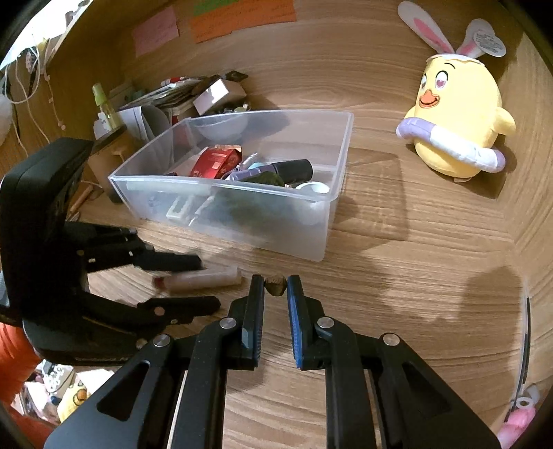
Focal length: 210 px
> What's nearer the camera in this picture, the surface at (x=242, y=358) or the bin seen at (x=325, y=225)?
the surface at (x=242, y=358)
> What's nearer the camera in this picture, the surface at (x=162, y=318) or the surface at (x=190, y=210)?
the surface at (x=162, y=318)
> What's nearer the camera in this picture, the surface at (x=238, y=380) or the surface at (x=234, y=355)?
the surface at (x=234, y=355)
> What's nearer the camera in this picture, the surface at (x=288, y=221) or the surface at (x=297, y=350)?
the surface at (x=297, y=350)
